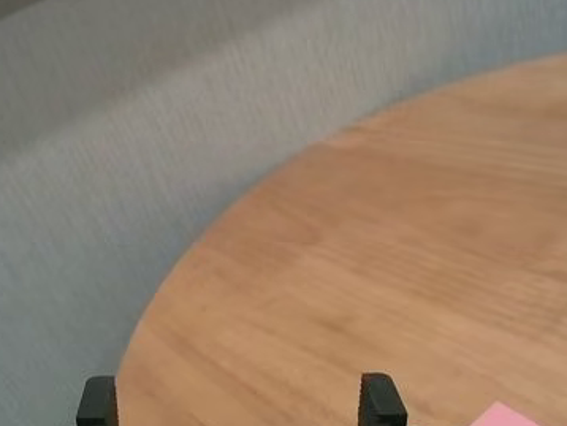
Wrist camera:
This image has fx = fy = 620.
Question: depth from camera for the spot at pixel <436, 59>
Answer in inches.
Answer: Close to 23.9 in.

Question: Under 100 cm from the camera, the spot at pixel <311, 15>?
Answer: yes

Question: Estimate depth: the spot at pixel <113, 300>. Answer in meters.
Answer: 0.536 m or so.

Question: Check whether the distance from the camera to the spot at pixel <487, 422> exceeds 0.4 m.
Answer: no

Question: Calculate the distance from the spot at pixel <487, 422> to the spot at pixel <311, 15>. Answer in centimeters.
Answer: It's about 37.4 cm.

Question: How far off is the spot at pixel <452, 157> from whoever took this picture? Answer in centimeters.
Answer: Its depth is about 48.9 cm.

